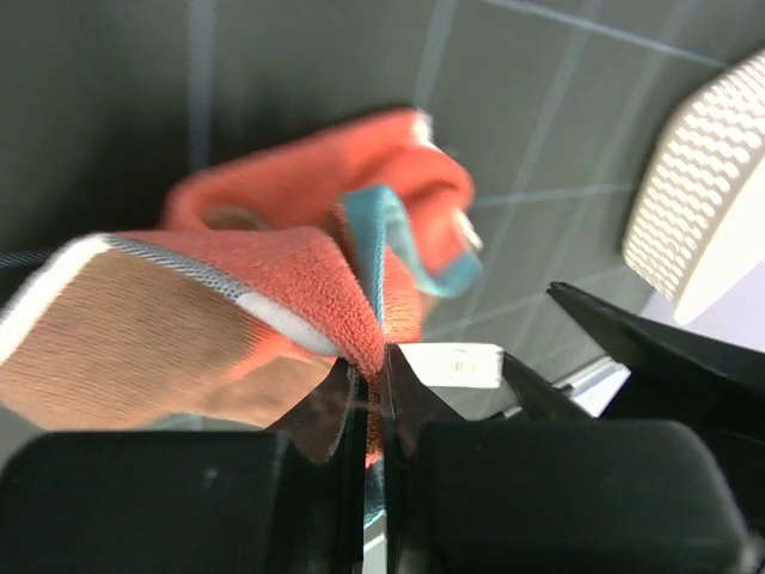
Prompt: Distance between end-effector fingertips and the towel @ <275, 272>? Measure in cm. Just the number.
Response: 4.1

